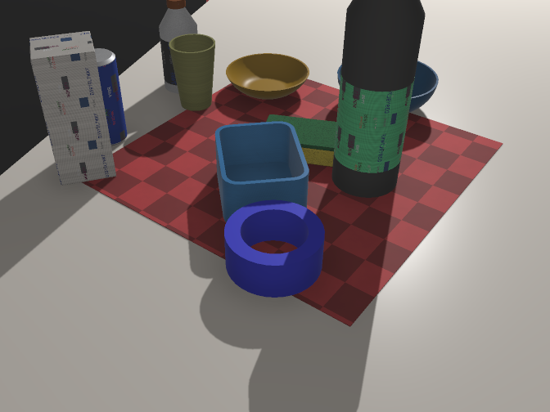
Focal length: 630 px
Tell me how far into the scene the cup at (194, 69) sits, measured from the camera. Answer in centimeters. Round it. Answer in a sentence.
The cup at (194, 69) appears at a camera distance of 95 cm.

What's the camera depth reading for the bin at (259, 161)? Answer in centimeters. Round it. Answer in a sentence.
In this image, the depth of the bin at (259, 161) is roughly 88 cm.

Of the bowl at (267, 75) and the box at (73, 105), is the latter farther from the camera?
No.

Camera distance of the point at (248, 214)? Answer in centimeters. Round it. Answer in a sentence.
The z-distance from the camera to the point at (248, 214) is 72 cm.

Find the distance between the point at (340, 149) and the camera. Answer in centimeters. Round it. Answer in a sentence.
The point at (340, 149) has a depth from the camera of 81 cm.

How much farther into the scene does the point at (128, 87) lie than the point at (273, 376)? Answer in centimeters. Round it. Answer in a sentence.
With the point at (273, 376) set to zero depth, the point at (128, 87) sits at 46 cm.

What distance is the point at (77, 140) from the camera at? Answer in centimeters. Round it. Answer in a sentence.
The camera depth at the point at (77, 140) is 80 cm.

